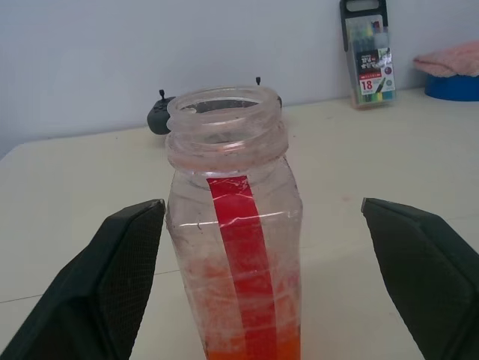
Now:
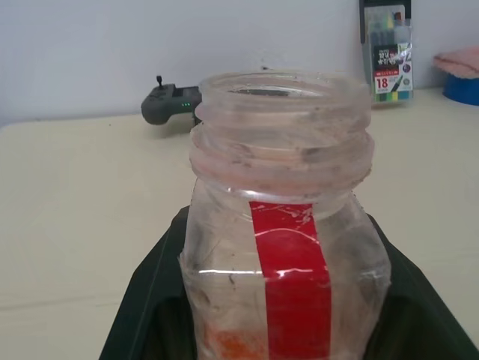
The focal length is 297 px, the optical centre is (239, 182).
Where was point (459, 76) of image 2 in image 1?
[437, 75]
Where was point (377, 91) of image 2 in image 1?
[363, 93]
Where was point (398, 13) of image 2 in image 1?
[376, 22]
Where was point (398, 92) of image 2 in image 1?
[382, 93]
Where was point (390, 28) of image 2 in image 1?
[370, 35]
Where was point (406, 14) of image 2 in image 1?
[384, 22]
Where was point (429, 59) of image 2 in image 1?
[409, 62]
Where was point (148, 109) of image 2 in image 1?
[153, 120]
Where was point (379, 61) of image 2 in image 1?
[363, 66]
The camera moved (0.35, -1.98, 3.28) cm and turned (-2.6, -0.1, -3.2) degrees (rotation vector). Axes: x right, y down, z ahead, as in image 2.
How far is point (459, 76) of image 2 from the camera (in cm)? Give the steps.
Match in image 1: (437, 75)
Lens distortion: small
With the camera's turn undone = (437, 75) rotated by (2.6, 0.1, 3.2) degrees = (447, 71)
Shift in x = 447 - 459 = -12 px
Pixels from centre = 447 - 239 = 208 px
Depth = (focal length * move right - pixels from centre * move ahead) / shift = (297 * 0.35 - 208 * 3.28) / (-12) = (103.95 - 682.24) / (-12) = -578.29 / (-12) = 48.2 cm
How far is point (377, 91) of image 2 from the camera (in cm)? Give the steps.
Match in image 1: (363, 93)
Lens distortion: small
With the camera's turn undone = (363, 93) rotated by (2.6, 0.1, 3.2) degrees = (371, 85)
Shift in x = 371 - 377 = -6 px, too small to triangulate
Depth ≈ 48.3 cm
